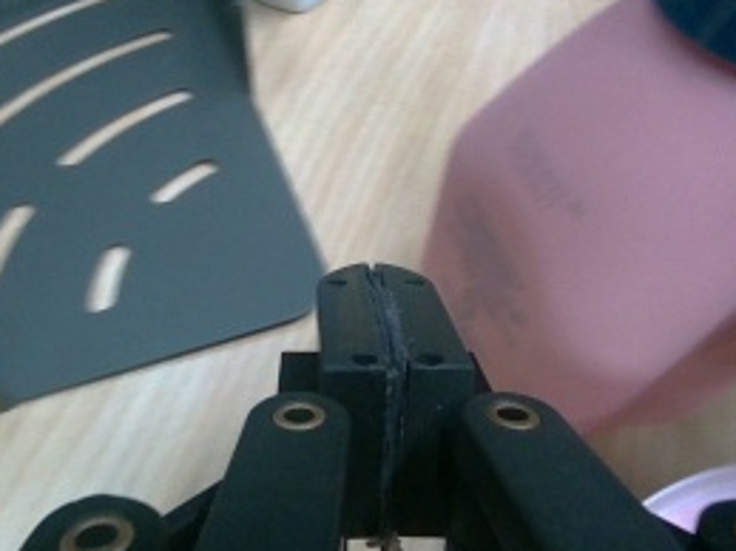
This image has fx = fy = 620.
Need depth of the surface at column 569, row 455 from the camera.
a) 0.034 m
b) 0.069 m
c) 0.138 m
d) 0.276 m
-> b
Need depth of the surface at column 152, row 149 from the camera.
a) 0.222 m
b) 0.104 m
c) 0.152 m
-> a
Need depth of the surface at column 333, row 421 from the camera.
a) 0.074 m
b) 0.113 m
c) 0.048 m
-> a
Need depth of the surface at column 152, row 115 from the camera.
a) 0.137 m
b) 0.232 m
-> b
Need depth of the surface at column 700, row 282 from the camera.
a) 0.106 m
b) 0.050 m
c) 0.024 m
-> a
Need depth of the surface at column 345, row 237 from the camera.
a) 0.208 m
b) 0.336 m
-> a
